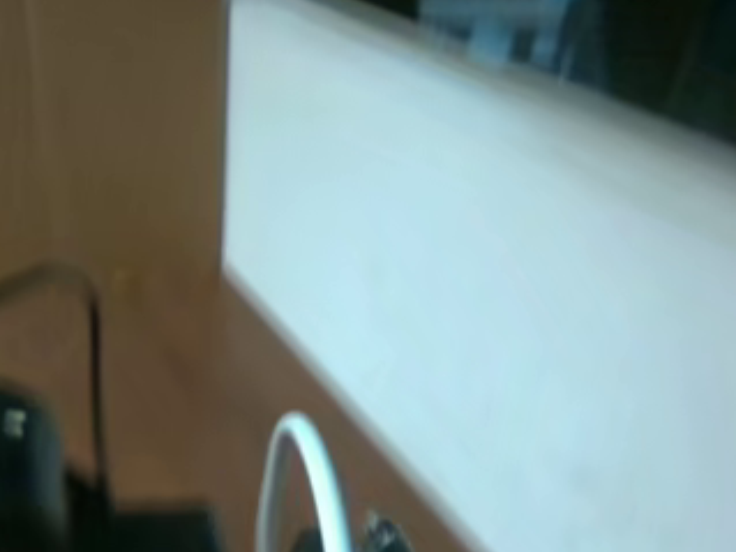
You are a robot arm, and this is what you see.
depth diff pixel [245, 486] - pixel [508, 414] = 9 centimeters.
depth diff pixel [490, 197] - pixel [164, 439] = -15 centimeters.
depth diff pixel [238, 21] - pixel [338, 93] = 14 centimeters.
